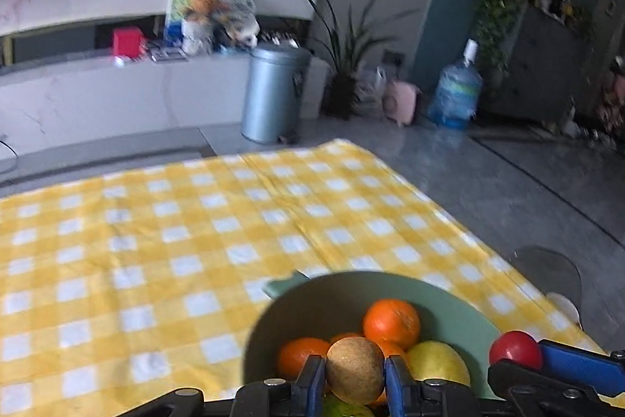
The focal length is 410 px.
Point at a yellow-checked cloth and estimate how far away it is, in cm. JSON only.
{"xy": [141, 244], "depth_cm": 38.8}
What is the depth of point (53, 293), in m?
0.305
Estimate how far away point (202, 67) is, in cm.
144.2
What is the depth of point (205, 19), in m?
1.419
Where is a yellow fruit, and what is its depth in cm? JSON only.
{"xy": [438, 364], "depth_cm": 28.2}
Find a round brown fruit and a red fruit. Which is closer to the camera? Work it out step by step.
Round brown fruit: at (355, 377), depth ≈ 14.7 cm
Red fruit: at (514, 349), depth ≈ 17.1 cm
Comparison: 14.7 < 17.1
Answer: round brown fruit
